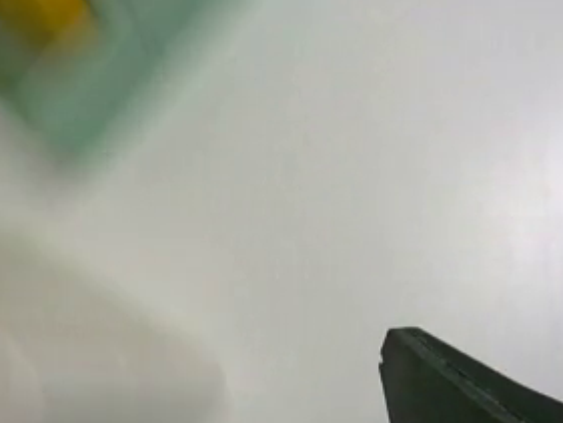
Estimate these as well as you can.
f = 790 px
Query: Tell me if the spot at pixel 437,99 is nearer to the camera than 0.25 m. Write 1 for yes and 0 for no.
Result: 0
Query: Tell me if the spot at pixel 135,255 is nearer to the camera than 0.2 m. Write 1 for yes and 0 for no.
Result: 0
Query: Tell me if the spot at pixel 427,407 is nearer to the camera than 0.08 m. Write 1 for yes and 0 for no.
Result: 0
